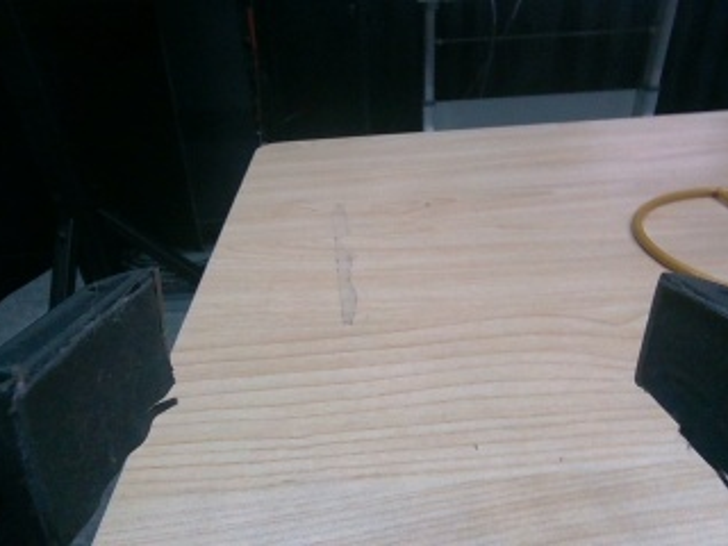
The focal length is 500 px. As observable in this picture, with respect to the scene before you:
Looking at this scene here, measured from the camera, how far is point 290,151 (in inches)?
19.81

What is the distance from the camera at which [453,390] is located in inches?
7.50

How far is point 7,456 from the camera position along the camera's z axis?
56 millimetres

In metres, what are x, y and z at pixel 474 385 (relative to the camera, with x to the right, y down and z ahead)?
(0.043, 0.044, 0.192)

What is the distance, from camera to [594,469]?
0.513ft

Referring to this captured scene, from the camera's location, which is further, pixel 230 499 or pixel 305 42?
pixel 305 42

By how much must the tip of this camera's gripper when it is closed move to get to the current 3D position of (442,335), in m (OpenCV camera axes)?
(0.027, 0.020, 0.108)

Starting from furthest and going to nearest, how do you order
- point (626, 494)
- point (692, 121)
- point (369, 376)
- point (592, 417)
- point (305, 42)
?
point (305, 42)
point (692, 121)
point (369, 376)
point (592, 417)
point (626, 494)

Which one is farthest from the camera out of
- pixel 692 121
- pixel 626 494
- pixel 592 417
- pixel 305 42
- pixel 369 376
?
pixel 305 42

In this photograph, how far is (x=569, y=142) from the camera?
1.564 ft

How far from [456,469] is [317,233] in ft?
0.647

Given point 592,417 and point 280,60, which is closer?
point 592,417

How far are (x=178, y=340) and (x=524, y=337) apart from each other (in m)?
0.157

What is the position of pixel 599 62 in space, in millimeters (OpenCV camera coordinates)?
(867, -776, 1823)

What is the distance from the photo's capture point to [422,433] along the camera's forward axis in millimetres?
173

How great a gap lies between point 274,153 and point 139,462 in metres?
0.384

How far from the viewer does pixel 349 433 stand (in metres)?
0.174

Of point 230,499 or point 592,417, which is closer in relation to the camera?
point 230,499

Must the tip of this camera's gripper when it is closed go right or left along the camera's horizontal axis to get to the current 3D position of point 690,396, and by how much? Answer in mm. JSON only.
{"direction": "right", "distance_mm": 47}

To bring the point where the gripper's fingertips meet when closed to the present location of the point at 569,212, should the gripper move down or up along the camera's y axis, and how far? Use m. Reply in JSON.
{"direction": "up", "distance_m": 0.048}

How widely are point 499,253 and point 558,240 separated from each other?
0.135 ft

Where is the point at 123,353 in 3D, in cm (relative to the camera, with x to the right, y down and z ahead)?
(-3.7, 1.3, 7.6)

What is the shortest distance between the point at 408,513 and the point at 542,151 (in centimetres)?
38.7

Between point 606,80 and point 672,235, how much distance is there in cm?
185.1

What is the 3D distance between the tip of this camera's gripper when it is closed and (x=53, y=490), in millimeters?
73

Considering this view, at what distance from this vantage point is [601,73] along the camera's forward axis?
184.1 centimetres

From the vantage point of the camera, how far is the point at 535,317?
22.9cm
